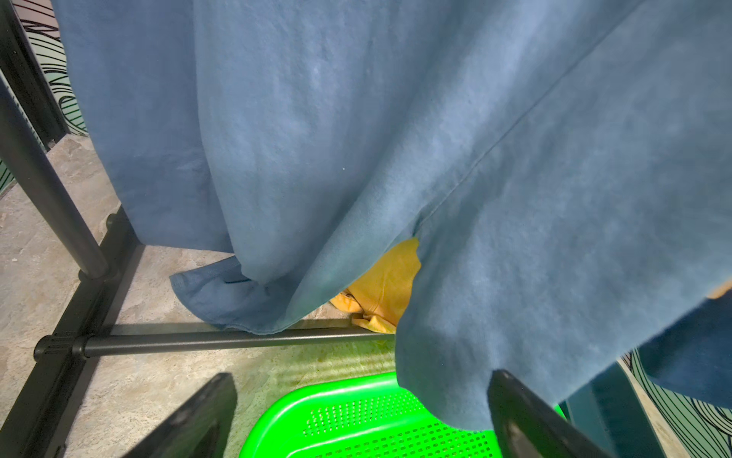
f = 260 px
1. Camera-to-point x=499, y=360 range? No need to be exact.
12cm
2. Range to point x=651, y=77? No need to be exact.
7cm
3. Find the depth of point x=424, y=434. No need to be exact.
33cm
